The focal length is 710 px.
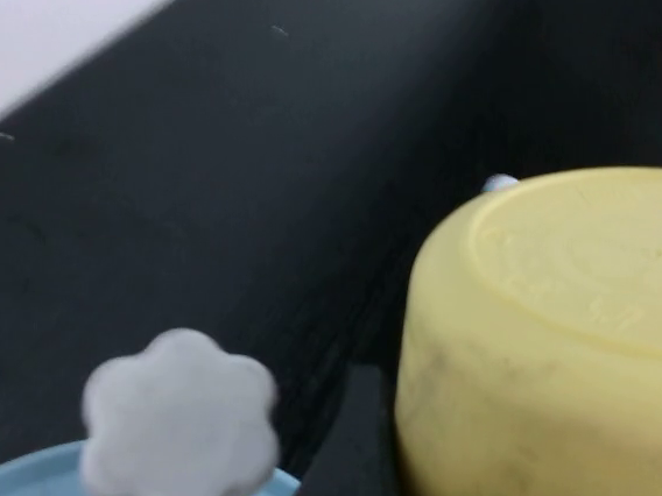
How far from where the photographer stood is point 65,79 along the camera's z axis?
37.5 cm

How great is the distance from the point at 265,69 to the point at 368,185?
0.348ft

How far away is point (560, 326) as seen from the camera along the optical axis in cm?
7.6

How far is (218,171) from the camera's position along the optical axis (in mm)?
367

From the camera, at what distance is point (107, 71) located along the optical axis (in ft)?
1.269

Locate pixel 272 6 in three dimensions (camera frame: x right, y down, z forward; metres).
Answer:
(-0.039, -0.160, 0.470)

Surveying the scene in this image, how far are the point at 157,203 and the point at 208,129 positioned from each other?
6.3 centimetres

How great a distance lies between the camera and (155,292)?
0.307m

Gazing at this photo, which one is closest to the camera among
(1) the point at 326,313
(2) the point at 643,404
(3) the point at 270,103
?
(2) the point at 643,404

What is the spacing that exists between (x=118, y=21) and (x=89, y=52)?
2.7cm

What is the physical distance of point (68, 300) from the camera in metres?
0.293

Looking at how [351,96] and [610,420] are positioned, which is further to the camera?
[351,96]

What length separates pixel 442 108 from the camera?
442 millimetres

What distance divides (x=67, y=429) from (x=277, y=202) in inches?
6.05

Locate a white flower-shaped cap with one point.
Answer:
[178, 422]

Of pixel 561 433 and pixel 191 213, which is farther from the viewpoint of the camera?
pixel 191 213

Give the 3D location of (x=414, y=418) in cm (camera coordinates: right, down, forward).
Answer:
(1.0, 2.1, 8.8)

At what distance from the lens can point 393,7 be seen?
503 mm
